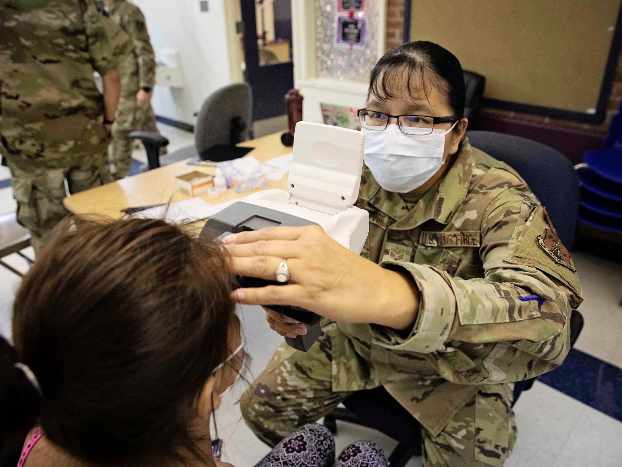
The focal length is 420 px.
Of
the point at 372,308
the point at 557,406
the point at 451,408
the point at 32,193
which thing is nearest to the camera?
the point at 372,308

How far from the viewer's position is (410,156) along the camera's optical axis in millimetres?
1085

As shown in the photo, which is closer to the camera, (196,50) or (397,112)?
(397,112)

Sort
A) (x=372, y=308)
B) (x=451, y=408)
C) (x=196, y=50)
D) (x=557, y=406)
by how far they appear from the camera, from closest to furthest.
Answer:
(x=372, y=308)
(x=451, y=408)
(x=557, y=406)
(x=196, y=50)

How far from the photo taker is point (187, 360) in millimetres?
548

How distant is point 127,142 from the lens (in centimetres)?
330

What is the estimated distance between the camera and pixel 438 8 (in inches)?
110

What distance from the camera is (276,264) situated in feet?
1.83

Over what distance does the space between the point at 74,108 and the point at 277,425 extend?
1.65 m

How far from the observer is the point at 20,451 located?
0.91 meters

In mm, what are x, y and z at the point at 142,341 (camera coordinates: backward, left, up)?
(-504, 204, -131)

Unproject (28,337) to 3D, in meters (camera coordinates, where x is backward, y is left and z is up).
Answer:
(-0.50, 0.34, -0.12)

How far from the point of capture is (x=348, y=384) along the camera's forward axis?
3.87 ft

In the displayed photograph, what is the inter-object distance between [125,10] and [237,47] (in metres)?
1.39

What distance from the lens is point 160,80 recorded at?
15.7ft

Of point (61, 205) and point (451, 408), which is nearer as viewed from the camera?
point (451, 408)

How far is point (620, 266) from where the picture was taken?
2.46 metres

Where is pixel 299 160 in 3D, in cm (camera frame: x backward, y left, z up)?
(-74, 2, 13)

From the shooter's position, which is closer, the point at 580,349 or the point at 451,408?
the point at 451,408

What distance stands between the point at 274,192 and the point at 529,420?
1460 mm

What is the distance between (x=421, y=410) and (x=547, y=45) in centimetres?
234

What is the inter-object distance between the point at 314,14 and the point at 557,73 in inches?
70.4

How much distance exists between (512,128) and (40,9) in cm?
262
